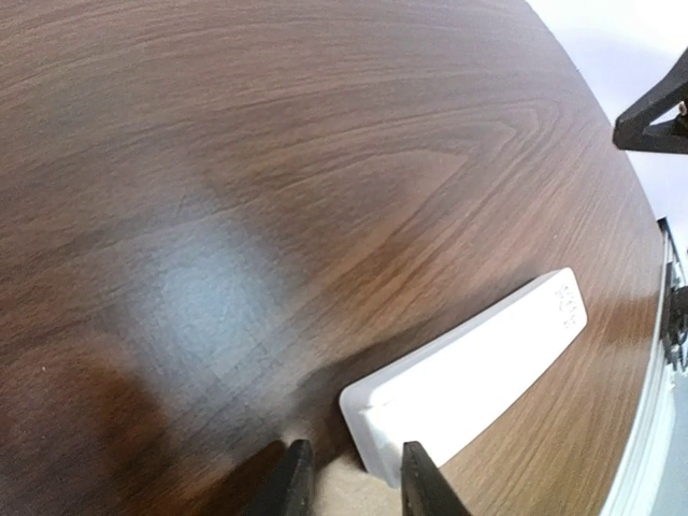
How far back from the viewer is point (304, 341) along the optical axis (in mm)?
114

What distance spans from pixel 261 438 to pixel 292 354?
2.8cm

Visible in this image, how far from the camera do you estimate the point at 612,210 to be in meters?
0.31

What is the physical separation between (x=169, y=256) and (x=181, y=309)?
0.054 ft

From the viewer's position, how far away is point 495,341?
0.420 feet

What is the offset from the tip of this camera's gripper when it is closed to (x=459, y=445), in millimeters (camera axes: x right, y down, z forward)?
(34, 6, 15)

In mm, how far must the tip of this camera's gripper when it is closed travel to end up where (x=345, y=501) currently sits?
28

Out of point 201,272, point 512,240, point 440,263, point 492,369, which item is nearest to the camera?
point 201,272

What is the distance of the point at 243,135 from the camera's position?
122 millimetres

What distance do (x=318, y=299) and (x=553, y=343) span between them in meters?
0.11

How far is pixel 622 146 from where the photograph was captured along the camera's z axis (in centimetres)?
11.7

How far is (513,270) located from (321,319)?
0.12 metres

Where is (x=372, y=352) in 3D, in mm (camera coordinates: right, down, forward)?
(7, 29, 126)

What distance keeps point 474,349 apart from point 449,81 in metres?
0.17

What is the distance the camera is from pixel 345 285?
0.13 metres

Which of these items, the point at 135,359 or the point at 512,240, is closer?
the point at 135,359

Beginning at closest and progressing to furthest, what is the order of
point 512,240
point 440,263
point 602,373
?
1. point 440,263
2. point 512,240
3. point 602,373

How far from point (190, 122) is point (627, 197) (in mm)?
487

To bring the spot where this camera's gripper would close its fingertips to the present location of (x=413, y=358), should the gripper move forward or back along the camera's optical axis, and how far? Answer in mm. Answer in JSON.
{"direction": "forward", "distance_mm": 27}

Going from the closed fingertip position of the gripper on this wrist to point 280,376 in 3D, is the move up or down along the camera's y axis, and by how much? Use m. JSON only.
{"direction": "up", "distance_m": 0.020}

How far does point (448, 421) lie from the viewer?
108 millimetres

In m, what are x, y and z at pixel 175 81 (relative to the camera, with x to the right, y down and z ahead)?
(-0.067, -0.071, 0.113)

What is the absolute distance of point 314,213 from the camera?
0.13 meters

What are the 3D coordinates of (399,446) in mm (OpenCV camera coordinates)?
(14, 52, 97)

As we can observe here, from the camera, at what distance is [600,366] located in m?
0.22

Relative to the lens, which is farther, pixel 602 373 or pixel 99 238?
pixel 602 373

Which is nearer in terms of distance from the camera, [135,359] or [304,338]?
[135,359]
